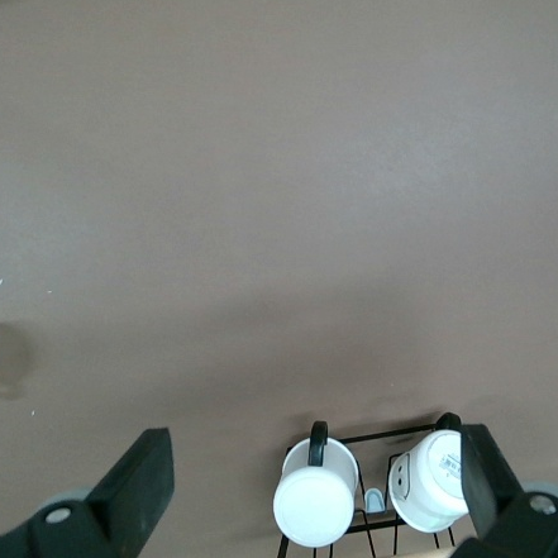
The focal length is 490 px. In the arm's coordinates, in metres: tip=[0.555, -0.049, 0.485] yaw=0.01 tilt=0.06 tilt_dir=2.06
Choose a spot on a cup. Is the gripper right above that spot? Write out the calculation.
Cup: pixel (314, 500)
Going straight down, the gripper lands at: (348, 278)
Gap right in the image ≈ -0.035 m
Gap up in the image ≈ -0.217 m
Image right, in the arm's axes = (cos(yaw), sin(yaw)) = (cos(0.01), sin(0.01)) = (1.000, 0.010)
Image up, in the arm's axes = (-sin(yaw), cos(yaw)) = (-0.010, 1.000)
Move = gap right * image right + gap up * image up = -0.035 * (1.000, 0.010) + (-0.217) * (-0.010, 1.000) = (-0.033, -0.217) m
Target = tip + move = (0.555, -0.049) + (-0.033, -0.217) = (0.522, -0.266) m
Distance to move = sqrt((-0.033)^2 + (-0.217)^2) = 0.219 m
Lined up (within 0.02 m)? 0.219 >= 0.02, so no
